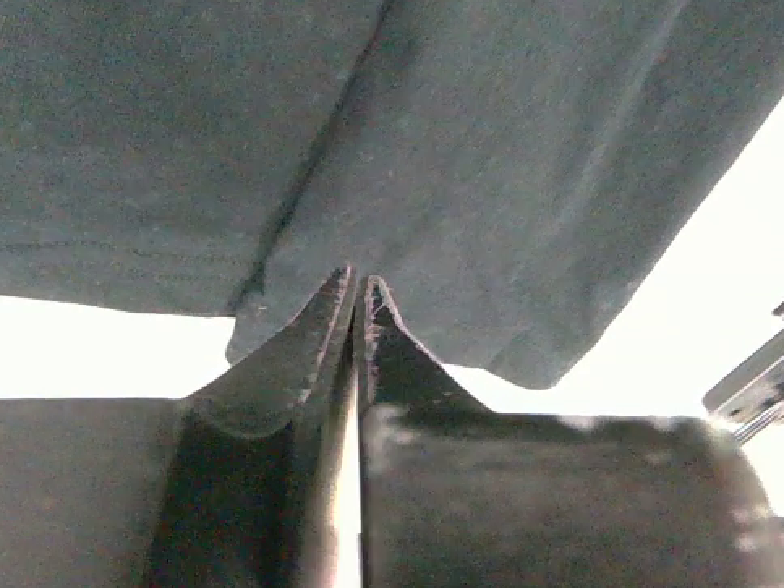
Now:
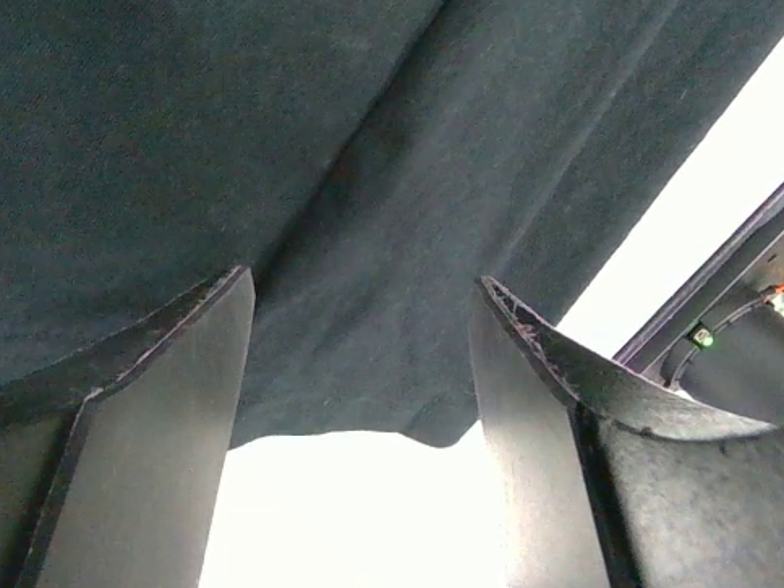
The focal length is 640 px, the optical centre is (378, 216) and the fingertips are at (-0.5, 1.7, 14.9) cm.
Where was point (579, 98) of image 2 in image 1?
out of view
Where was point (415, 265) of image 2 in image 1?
[470, 190]
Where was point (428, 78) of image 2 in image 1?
out of view
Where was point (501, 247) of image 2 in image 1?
[577, 169]
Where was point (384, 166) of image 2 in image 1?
[403, 78]
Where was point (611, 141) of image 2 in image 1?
[702, 43]
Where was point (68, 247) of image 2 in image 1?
[99, 156]
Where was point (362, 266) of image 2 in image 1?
[405, 189]
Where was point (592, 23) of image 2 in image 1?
out of view
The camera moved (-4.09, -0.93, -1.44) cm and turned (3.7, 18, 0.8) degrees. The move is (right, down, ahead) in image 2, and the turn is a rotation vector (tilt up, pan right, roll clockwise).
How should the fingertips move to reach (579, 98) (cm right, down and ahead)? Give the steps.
Same point in image 1: out of view, so can't triangulate
Depth ≈ 17.0 cm
Right of the camera = (x - centre x) * depth / focal length = (579 - 378) * 17.0 / 640 = 5.3 cm
Down from the camera = (y - centre y) * depth / focal length = (98 - 216) * 17.0 / 640 = -3.1 cm
From the fingertips = (right, down, depth) - fingertips = (5.3, -3.1, 17.0) - (-0.5, 1.7, 14.9) = (5.8, -4.8, 2.1) cm
Between the fingers? no
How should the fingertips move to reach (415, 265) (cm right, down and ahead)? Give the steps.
Same point in image 1: (470, 190)
Lens distortion: small
Corrected for the turn = (470, 190) rotated by (-3.7, -18, -0.8) degrees = (267, 232)
Disparity in x = 267 - 415 = -148 px
Pixels from centre = 267 - 378 = -111 px
Depth = (focal length * move right - pixels from centre * move ahead) / disparity = (640 * (-4.09) - (-111) * (-1.44)) / (-148) = (-2617.6 - 159.84) / (-148) = -2777.44 / (-148) = 18.8 cm
Right of the camera = (x - centre x) * depth / focal length = (415 - 378) * 18.8 / 640 = 1.1 cm
Down from the camera = (y - centre y) * depth / focal length = (265 - 216) * 18.8 / 640 = 1.4 cm
From the fingertips = (right, down, depth) - fingertips = (1.1, 1.4, 18.8) - (-0.5, 1.7, 14.9) = (1.6, -0.3, 3.9) cm
Between the fingers? no
